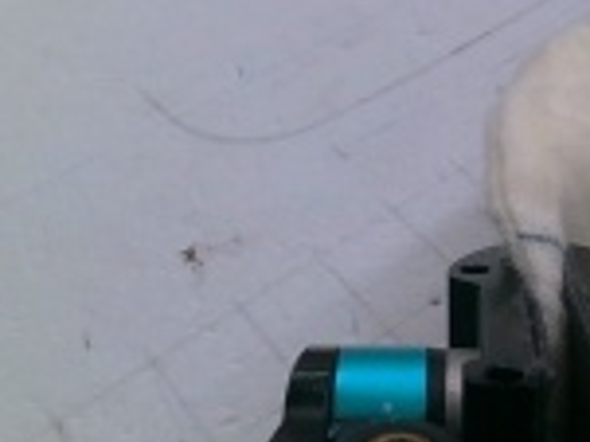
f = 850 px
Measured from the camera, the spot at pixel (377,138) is 20.0 cm away.
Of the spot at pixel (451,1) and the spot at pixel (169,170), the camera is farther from the spot at pixel (451,1).
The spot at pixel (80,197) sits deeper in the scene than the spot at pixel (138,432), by 4.0 cm.
